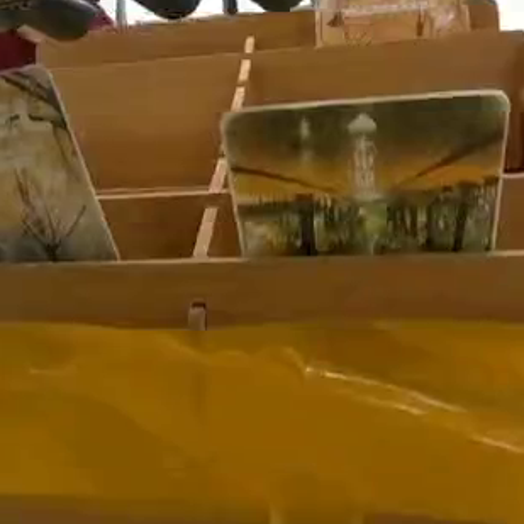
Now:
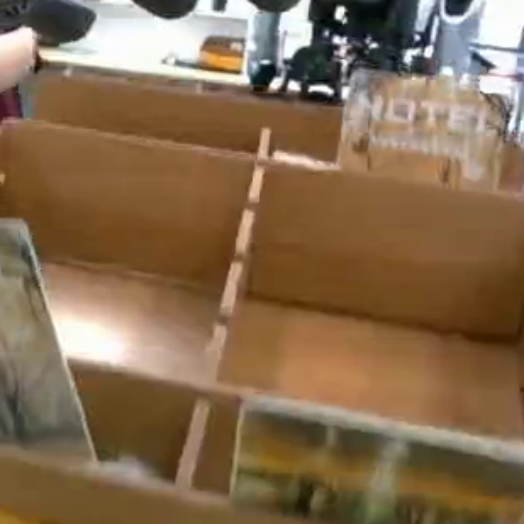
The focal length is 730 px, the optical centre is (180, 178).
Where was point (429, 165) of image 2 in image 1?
[403, 24]
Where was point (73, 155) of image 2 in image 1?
[79, 90]
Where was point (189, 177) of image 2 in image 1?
[186, 85]
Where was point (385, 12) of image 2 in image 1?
hidden
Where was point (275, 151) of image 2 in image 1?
[260, 49]
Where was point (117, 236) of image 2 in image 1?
[133, 157]
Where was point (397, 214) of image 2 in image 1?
[383, 75]
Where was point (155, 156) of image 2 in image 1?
[152, 74]
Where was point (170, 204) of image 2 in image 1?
[174, 115]
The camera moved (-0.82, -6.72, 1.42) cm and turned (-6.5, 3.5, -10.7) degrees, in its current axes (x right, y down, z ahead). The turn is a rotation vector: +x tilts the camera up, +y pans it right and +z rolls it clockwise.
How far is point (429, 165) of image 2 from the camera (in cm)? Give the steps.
Match in image 1: (403, 24)
Lens distortion: small
With the camera's turn undone = (403, 24) rotated by (6.5, -3.5, 10.7) degrees = (393, -20)
Parallax in y = -20 - 165 = -185 px
Pixels from centre = -20 - 178 = -198 px
Depth = (focal length * move down - pixels from centre * move ahead) / parallax = (730 * (-6.72) - (-198) * 1.42) / (-185) = (-4905.6 - (-281.16)) / (-185) = -4624.44 / (-185) = 25.0 cm
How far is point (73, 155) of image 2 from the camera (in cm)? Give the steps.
Match in image 1: (79, 90)
Lens distortion: small
With the camera's turn undone = (79, 90) rotated by (6.5, -3.5, 10.7) degrees = (57, -19)
Parallax in y = -19 - 155 = -174 px
Pixels from centre = -19 - 178 = -197 px
Depth = (focal length * move down - pixels from centre * move ahead) / parallax = (730 * (-6.72) - (-197) * 1.42) / (-174) = (-4905.6 - (-279.74)) / (-174) = -4625.86 / (-174) = 26.6 cm
